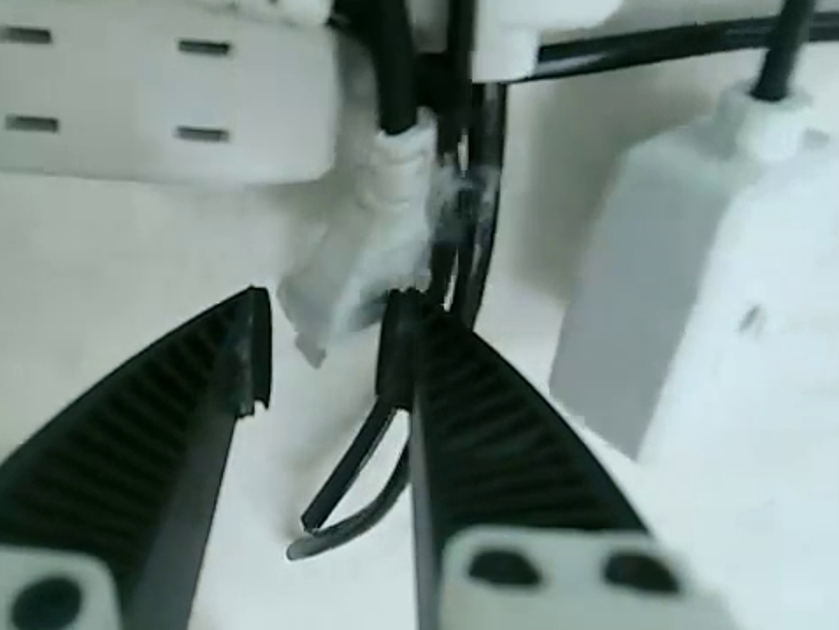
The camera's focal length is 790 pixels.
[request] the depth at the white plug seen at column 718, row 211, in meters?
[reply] It's 0.096 m away.
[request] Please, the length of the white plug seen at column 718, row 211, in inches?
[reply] 2.1 in end to end.
